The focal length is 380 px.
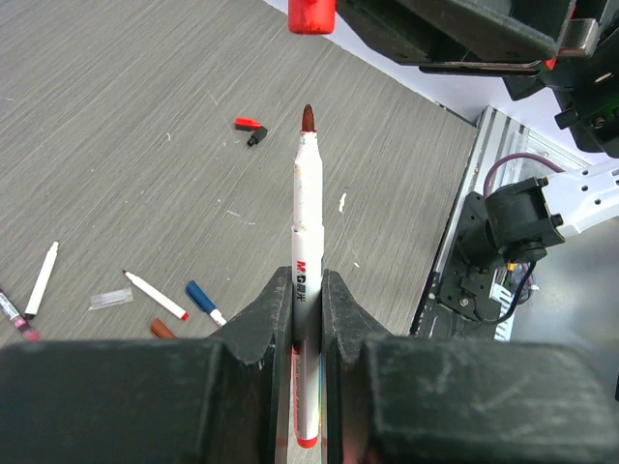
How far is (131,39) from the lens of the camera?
0.545 meters

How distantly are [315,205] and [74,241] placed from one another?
0.402m

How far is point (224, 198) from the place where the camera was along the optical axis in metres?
0.484

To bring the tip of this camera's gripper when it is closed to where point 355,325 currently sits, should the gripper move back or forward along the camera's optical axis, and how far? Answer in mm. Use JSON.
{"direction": "back", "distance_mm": 60}

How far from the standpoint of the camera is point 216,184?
1.603ft

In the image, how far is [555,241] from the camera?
414 millimetres

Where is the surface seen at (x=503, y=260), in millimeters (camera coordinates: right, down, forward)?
(253, 35, 493)

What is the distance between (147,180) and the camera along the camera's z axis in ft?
1.528

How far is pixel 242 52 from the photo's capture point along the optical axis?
1.940 ft

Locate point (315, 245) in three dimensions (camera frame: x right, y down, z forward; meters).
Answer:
(0.002, 0.003, 0.116)

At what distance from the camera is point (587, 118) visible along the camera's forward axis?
21.8 centimetres

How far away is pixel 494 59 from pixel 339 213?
404 mm

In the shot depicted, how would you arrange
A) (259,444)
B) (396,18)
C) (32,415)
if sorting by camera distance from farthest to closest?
(396,18), (259,444), (32,415)

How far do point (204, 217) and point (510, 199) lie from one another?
36.1cm

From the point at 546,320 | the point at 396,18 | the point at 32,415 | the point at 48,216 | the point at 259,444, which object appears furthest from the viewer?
the point at 546,320

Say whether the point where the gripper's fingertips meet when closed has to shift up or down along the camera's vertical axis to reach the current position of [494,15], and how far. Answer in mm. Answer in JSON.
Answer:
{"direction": "up", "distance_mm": 75}

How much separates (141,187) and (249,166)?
13.7cm

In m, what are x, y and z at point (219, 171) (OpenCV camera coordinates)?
(-0.119, -0.081, 0.497)

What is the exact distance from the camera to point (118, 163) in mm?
464

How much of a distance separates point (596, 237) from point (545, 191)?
1.038 feet

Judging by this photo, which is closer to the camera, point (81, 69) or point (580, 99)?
point (580, 99)

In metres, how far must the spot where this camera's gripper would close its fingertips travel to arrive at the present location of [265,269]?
0.317

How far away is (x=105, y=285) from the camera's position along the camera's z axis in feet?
1.330

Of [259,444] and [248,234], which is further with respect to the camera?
[248,234]

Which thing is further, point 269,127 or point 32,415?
point 269,127

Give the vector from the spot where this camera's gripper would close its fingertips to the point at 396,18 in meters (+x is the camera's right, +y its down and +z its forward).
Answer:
(0.028, -0.082, -0.035)

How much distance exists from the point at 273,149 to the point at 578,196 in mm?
370
